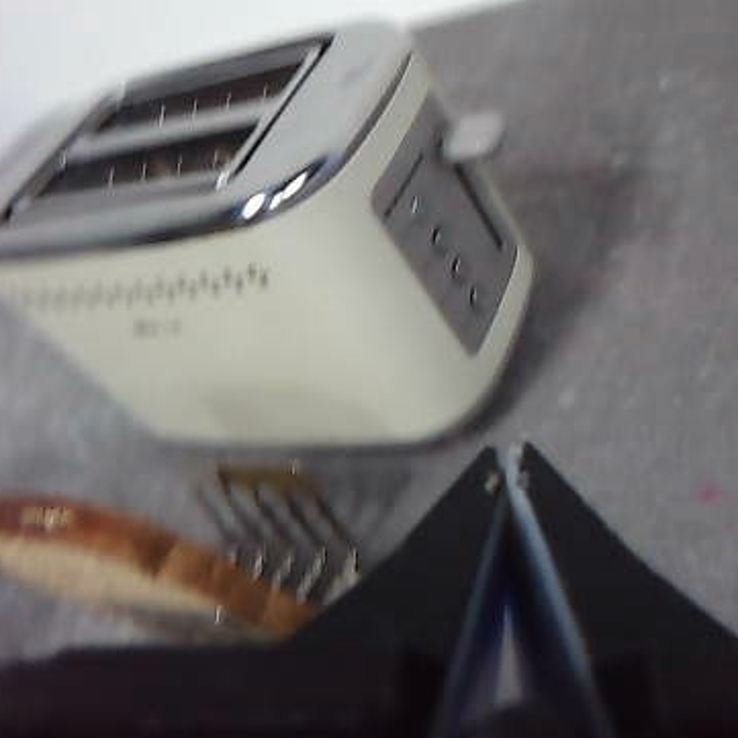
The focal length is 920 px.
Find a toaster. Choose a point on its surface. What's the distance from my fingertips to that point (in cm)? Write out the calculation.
Where the fingertips would meet: at (516, 512), depth ≈ 12.3 cm
Toaster: at (268, 242), depth ≈ 37.2 cm
Forward = object depth - fingertip depth = 37.2 - 12.3 = 24.9 cm
Right of the fingertips ≈ -9.8 cm
Down from the fingertips ≈ -4.9 cm
Distance = √(forward² + right² + down²) = √(24.9² + (-9.8)² + (-4.9)²) = 27.2 cm
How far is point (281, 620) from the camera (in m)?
0.385
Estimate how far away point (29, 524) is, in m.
0.340
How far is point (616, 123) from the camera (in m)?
0.624
